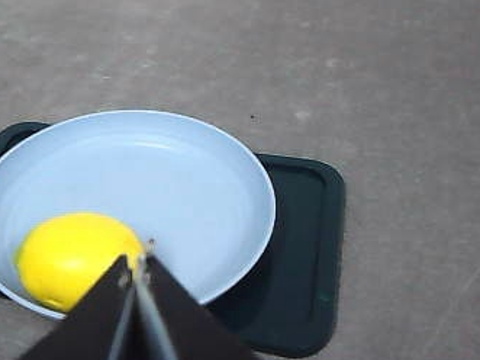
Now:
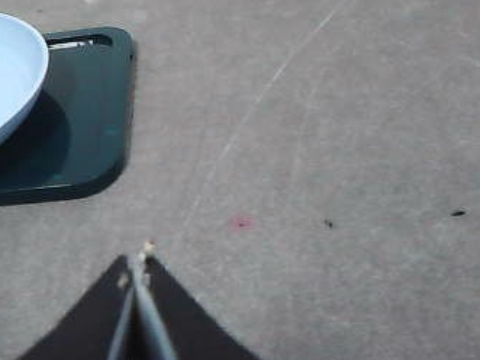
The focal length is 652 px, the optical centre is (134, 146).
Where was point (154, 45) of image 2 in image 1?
[362, 192]
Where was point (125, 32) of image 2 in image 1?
[337, 174]
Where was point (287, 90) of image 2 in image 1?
out of view
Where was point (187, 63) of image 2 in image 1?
[395, 224]
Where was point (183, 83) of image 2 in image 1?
[390, 248]
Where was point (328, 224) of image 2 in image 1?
out of view
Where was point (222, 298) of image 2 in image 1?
out of view
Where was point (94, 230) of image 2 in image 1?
out of view
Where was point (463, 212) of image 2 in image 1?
out of view
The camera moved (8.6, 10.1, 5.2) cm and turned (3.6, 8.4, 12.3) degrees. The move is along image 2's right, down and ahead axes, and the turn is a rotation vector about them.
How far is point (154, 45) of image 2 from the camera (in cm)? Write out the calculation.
Same point in image 1: (362, 192)
Lens distortion: small
With the camera's turn undone = (362, 192) rotated by (-3.6, -8.4, -12.3) degrees = (269, 192)
Disparity in y = 192 - 45 = 147 px
Pixels from centre = 192 - 146 = 46 px
Depth = (focal length * move down - pixels from centre * move ahead) / disparity = (652 * 10.1 - 46 * 5.2) / 147 = (6585.2 - 239.2) / 147 = 6346 / 147 = 43.2 cm
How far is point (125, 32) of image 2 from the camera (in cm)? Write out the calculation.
Same point in image 1: (337, 174)
Lens distortion: small
With the camera's turn undone = (337, 174) rotated by (-3.6, -8.4, -12.3) degrees = (243, 181)
Disparity in y = 181 - 32 = 149 px
Pixels from centre = 181 - 146 = 35 px
Depth = (focal length * move down - pixels from centre * move ahead) / disparity = (652 * 10.1 - 35 * 5.2) / 149 = (6585.2 - 182) / 149 = 6403.2 / 149 = 43.0 cm
